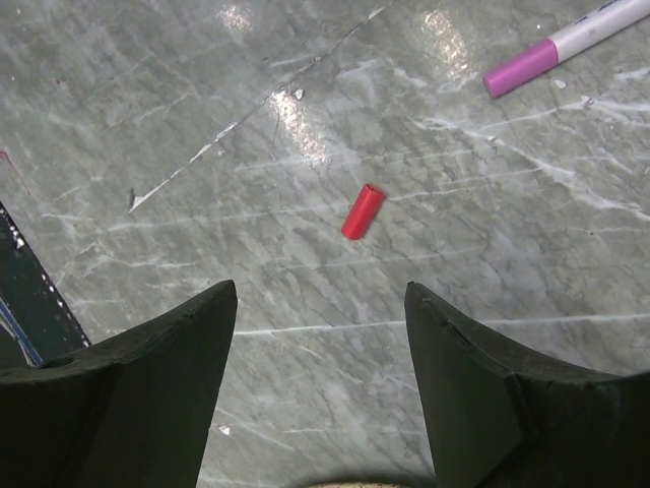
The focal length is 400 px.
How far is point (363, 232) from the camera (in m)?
0.225
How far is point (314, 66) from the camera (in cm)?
21.5
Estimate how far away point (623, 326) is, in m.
0.200
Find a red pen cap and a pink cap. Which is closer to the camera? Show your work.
Red pen cap: at (371, 197), depth ~ 21.4 cm
Pink cap: at (535, 60), depth ~ 17.6 cm
Compare the depths: 17.6 < 21.4
Closer: pink cap
